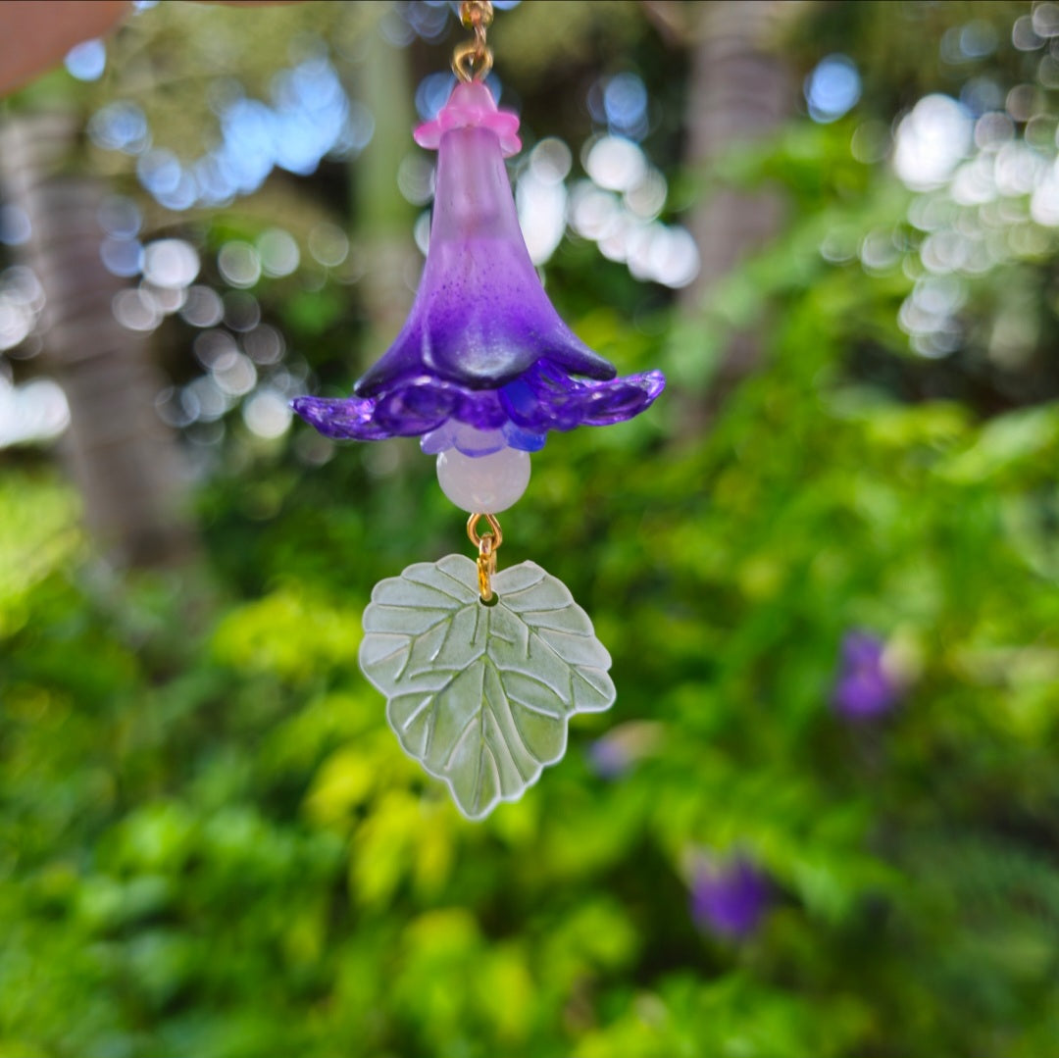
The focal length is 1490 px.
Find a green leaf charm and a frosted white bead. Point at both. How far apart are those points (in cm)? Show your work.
Green leaf charm: at (483, 674), depth ≈ 13.5 cm
Frosted white bead: at (484, 478), depth ≈ 13.0 cm
Offset in the image plane ≈ 1.7 cm
Depth offset = 13.5 - 13.0 = 0.5 cm
Total distance = √(offset in the image plane² + depth offset²) = √(1.7² + 0.5²) = 1.8 cm
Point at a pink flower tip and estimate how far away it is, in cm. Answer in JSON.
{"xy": [472, 116], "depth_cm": 12.8}
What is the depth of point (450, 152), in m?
0.13
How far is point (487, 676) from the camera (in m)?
0.14
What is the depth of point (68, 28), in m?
0.17
